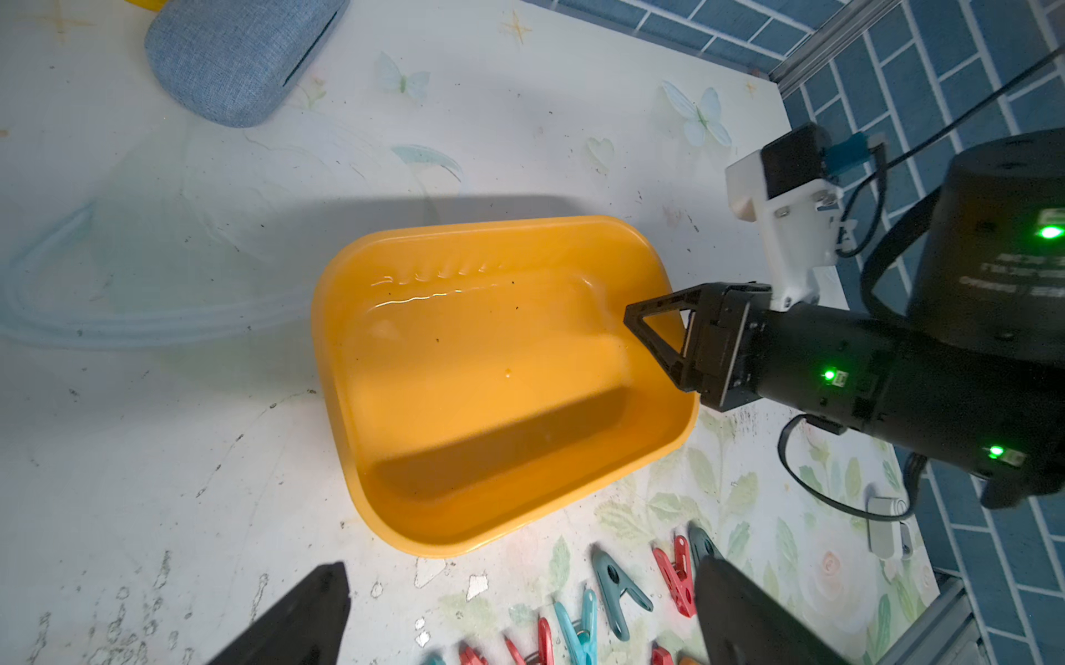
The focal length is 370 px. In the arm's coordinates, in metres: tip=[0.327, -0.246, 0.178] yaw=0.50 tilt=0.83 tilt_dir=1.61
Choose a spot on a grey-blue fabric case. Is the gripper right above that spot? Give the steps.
Grey-blue fabric case: at (242, 62)
Where the gripper would land: (409, 501)
Error right in the image ≈ -0.117 m
Error up in the image ≈ 0.238 m
Image right, in the arm's axes = (cos(yaw), sin(yaw)) = (cos(0.50), sin(0.50)) = (0.878, 0.479)
Image up, in the arm's axes = (-sin(yaw), cos(yaw)) = (-0.479, 0.878)
Move = error right × image right + error up × image up = -0.117 × (0.878, 0.479) + 0.238 × (-0.479, 0.878) = (-0.217, 0.153) m
Target = tip + move = (0.327, -0.246) + (-0.217, 0.153) = (0.110, -0.093) m
Length of the move = √((-0.217)² + 0.153²) = 0.266 m
Lined up (within 0.02 m)? 0.266 ≥ 0.02, so no
